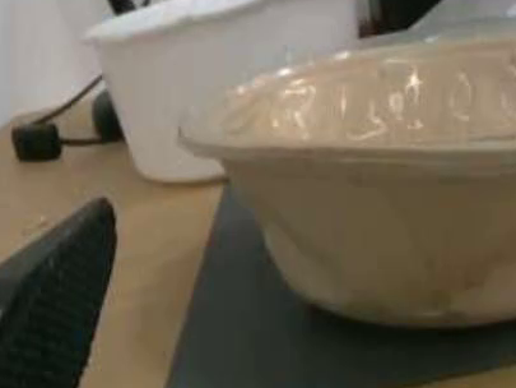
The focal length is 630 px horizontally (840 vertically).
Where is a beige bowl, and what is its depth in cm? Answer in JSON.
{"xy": [444, 176], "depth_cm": 18.3}
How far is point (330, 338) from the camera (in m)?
0.241
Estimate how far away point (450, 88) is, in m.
0.297
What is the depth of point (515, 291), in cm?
21.2
